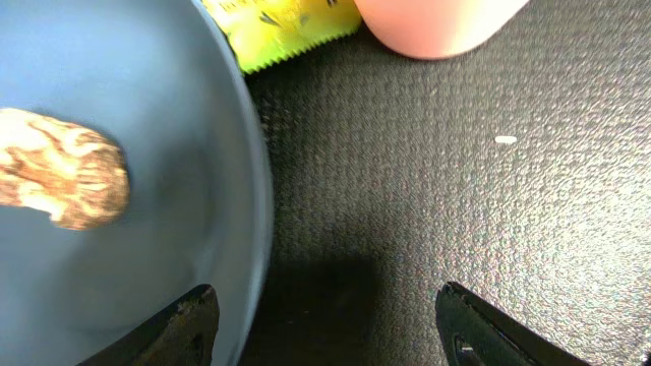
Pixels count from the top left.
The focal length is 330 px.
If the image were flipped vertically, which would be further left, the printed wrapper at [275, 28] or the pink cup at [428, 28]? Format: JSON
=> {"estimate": "the printed wrapper"}
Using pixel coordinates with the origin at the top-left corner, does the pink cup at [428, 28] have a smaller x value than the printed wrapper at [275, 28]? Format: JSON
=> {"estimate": "no"}
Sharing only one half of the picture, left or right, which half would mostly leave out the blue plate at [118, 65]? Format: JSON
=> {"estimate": "right"}
